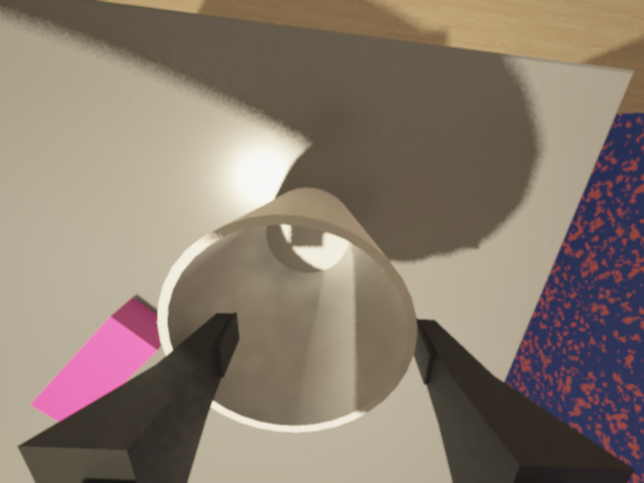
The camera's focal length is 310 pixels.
> Depth to the block seen at (103, 361), please. Reply in plain English.
The block seen at (103, 361) lies at roughly 213 mm from the camera.
> Tell me the distance from the camera to the spot at (313, 331). Reply in plain English.
The image puts the spot at (313, 331) at a depth of 159 mm.
> Check whether the distance from the camera to the cup seen at (296, 313) is below 300 mm. Return a boolean.
True
> Is the spot at (165, 231) more than 150 mm from where the picture was taken? Return a boolean.
True
> Estimate the real-world distance between the cup seen at (296, 313) and the block seen at (103, 361). Reply in plain English.
The direct distance between the cup seen at (296, 313) and the block seen at (103, 361) works out to 148 mm.
> what's the real distance the spot at (527, 43) to the spot at (198, 152)
Reply in plain English.
The 3D distance between the spot at (527, 43) and the spot at (198, 152) comes to 1191 mm.
> If you stretched a string from the spot at (165, 231) straight to the spot at (569, 83), how long would it be? Reply in plain English.
Straight-line distance, the spot at (165, 231) to the spot at (569, 83): 252 mm.
